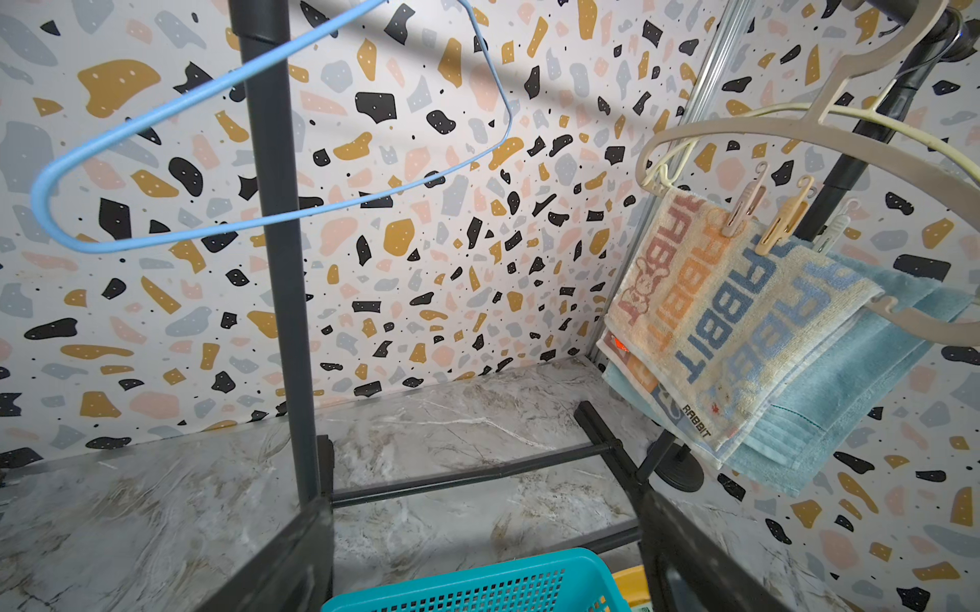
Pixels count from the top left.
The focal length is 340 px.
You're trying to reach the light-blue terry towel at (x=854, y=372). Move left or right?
Right
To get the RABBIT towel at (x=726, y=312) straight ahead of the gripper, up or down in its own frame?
Down
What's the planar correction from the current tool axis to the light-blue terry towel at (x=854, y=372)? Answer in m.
Right 0.371 metres / down 0.111 metres
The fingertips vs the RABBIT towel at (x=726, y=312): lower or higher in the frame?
Lower
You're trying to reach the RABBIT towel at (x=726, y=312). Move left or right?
Right
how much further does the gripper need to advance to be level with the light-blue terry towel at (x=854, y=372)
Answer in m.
0.221 metres
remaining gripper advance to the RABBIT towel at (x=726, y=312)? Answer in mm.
304 millimetres
